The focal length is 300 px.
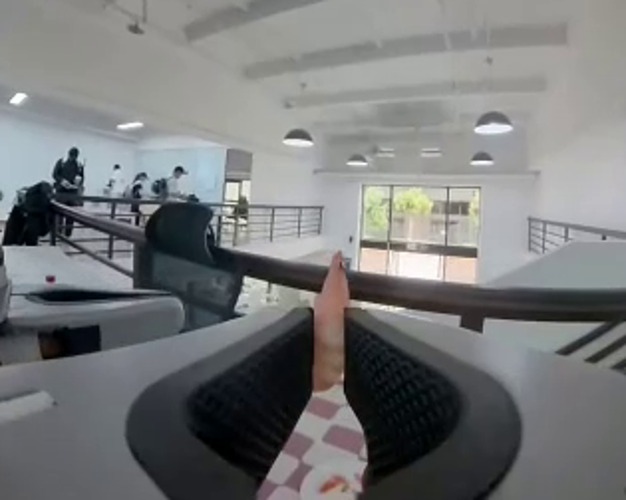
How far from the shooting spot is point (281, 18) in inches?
125.39

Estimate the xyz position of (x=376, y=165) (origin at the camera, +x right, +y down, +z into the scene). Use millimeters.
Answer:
(1274, -1643, 5739)

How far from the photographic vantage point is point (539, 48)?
2.799 meters

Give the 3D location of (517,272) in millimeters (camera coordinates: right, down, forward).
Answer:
(1376, 224, 1856)

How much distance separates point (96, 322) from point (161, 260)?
98.5 cm

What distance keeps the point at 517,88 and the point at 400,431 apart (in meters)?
5.489

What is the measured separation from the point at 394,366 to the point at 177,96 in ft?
16.536

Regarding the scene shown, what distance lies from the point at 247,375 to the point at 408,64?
4.910 meters

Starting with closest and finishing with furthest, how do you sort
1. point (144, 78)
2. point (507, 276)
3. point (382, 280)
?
point (382, 280)
point (507, 276)
point (144, 78)

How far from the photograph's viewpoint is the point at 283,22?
3288 mm

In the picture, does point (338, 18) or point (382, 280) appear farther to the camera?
point (338, 18)

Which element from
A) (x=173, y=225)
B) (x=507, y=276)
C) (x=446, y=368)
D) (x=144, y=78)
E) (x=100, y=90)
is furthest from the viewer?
(x=144, y=78)

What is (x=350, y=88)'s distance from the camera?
4.942 metres

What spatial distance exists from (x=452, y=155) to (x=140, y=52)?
5.521 metres

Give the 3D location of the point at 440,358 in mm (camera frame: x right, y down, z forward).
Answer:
(32, 29, 77)

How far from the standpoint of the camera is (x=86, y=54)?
2.790 m

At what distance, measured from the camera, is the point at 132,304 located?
159 mm

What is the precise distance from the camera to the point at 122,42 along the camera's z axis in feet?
10.098

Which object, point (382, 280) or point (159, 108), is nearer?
point (382, 280)

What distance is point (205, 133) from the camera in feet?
15.135

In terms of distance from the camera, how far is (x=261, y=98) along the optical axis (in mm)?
5226

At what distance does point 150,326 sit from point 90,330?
0.039 meters

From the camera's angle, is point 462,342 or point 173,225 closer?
point 462,342
